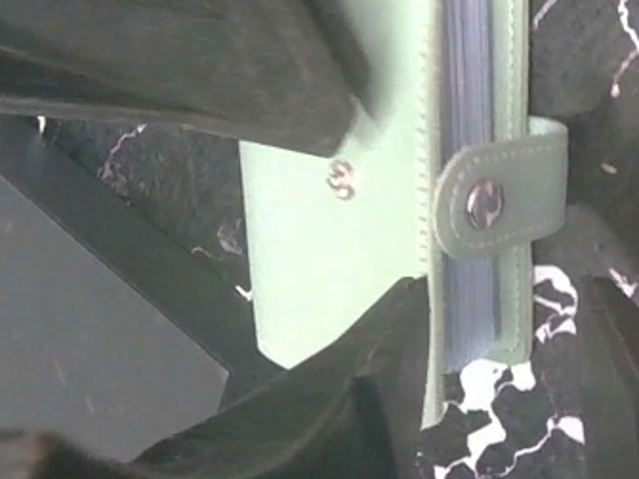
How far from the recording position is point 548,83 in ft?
0.59

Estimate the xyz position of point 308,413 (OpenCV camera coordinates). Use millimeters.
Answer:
(-1, 17, 86)

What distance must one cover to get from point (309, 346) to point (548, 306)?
0.06m

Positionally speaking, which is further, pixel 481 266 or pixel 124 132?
pixel 124 132

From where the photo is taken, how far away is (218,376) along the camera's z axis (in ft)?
0.79

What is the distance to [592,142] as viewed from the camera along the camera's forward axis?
0.18 metres

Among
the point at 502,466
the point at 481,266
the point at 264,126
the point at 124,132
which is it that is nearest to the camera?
the point at 264,126

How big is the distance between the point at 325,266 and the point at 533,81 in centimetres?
6.4

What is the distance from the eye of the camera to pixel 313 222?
0.638 feet

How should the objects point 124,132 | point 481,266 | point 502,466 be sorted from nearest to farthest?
point 481,266, point 502,466, point 124,132

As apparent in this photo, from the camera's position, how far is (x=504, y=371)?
0.685 ft

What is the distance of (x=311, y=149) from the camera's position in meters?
0.16

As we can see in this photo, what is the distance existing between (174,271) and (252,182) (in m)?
0.07

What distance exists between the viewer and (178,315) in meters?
0.25

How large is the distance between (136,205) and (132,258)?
2.6cm

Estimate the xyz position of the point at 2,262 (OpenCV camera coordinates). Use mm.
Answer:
(-98, 7, 295)

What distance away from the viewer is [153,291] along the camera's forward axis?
25.6 centimetres

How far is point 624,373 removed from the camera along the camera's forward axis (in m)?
0.10

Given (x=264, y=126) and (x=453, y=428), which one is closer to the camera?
(x=264, y=126)

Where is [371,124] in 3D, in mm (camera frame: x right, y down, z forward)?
(11, -24, 173)

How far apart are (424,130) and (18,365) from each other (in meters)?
0.20

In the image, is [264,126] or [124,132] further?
[124,132]
